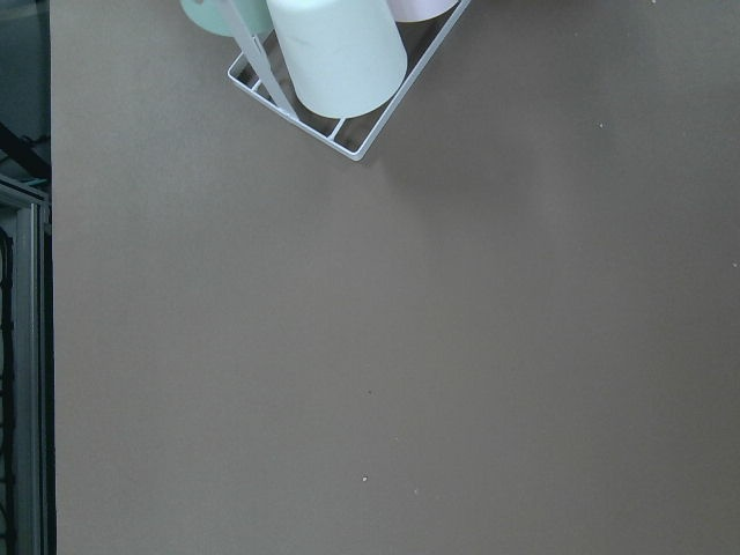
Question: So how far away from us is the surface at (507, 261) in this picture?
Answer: 40.0 cm

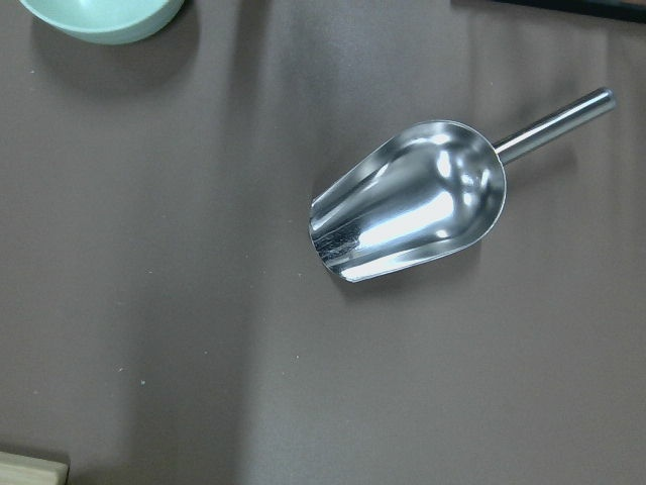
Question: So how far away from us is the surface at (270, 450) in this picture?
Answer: 35.1 cm

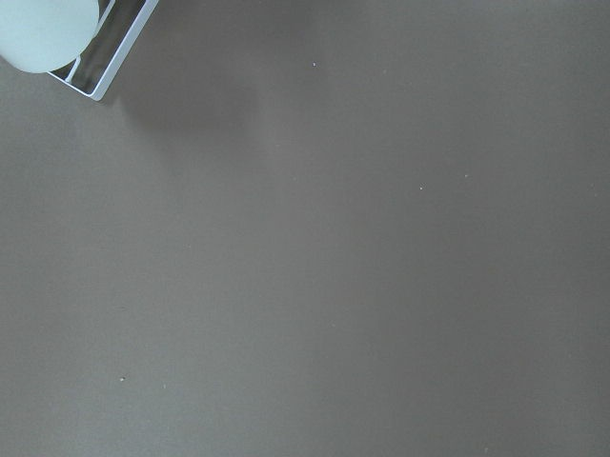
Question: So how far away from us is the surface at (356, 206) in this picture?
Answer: 37.6 cm

